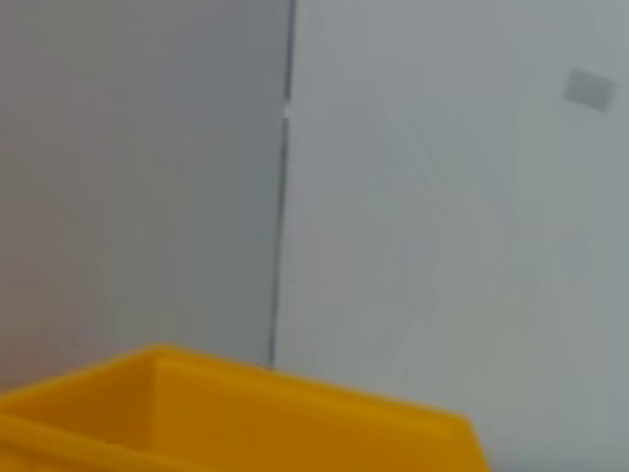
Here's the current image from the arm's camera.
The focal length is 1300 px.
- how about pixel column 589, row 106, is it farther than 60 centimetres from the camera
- yep
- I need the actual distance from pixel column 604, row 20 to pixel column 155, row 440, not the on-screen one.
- Somewhere around 38.5 centimetres.
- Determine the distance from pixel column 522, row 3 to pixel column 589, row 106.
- About 7.7 centimetres apart.
